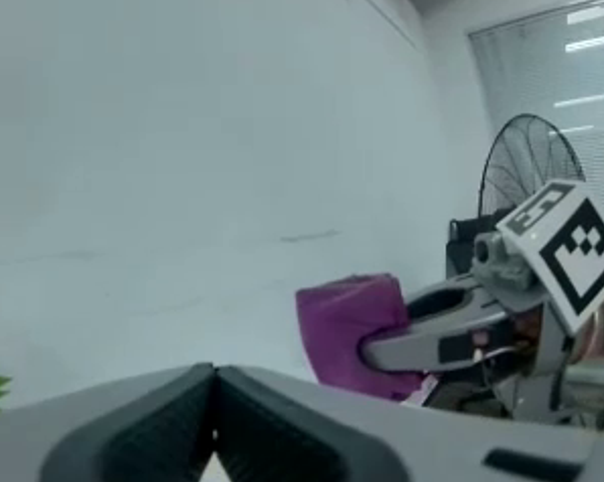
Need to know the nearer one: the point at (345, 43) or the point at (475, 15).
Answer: The point at (345, 43).
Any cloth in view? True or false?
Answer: True.
